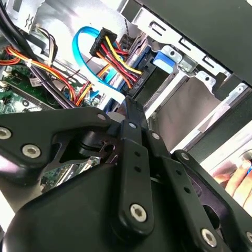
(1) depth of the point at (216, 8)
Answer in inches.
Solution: 5.1 inches.
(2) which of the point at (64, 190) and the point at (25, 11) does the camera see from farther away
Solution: The point at (25, 11).
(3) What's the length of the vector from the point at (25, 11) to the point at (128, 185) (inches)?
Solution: 10.1 inches.
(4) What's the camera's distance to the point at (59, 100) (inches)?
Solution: 10.8 inches.
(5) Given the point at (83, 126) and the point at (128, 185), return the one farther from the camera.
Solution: The point at (83, 126).
